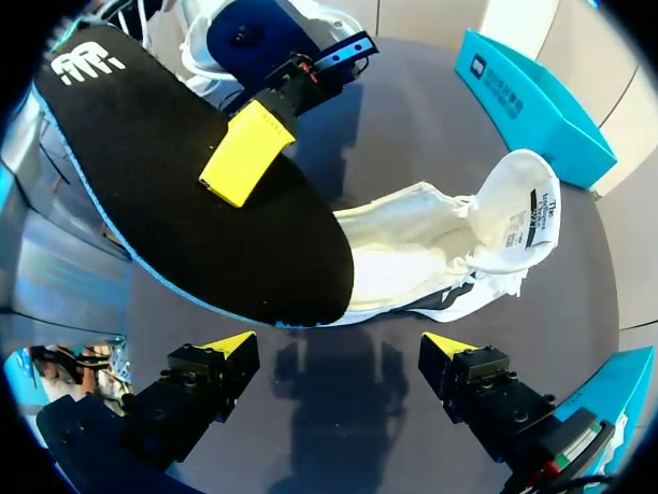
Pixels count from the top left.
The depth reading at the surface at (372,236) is 7.4 in.
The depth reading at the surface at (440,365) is 3.2 in.
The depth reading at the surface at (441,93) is 13.6 in.
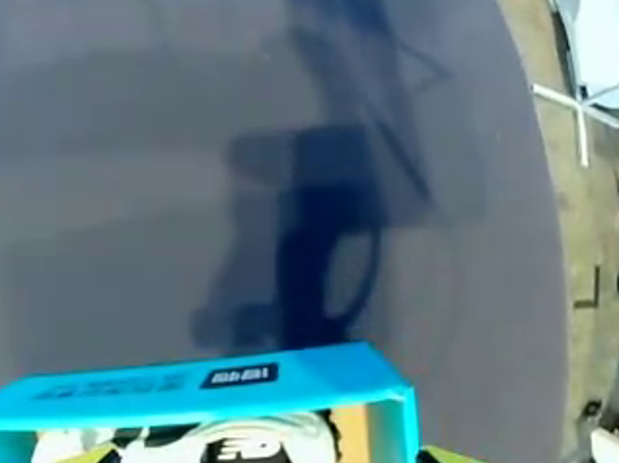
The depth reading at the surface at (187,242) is 14.4 in.
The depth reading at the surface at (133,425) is 8.5 in.
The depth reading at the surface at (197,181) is 14.6 in.
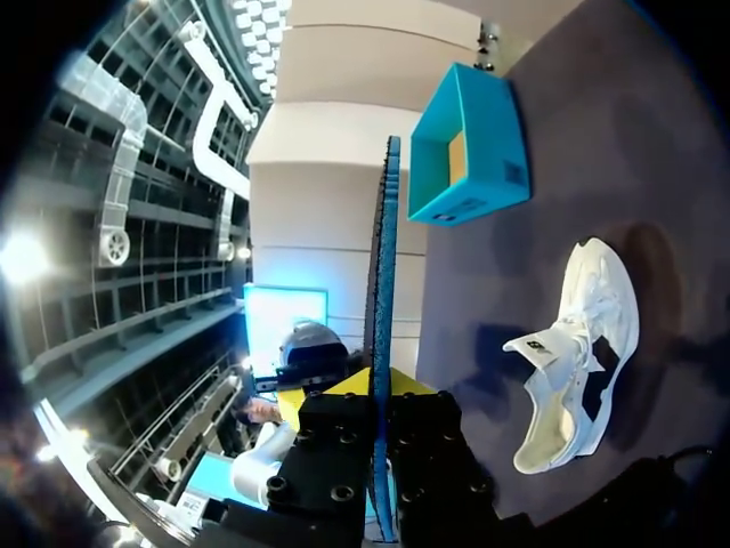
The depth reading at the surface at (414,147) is 26.9 in.
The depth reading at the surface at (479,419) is 18.2 in.
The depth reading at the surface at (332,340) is 10.4 in.
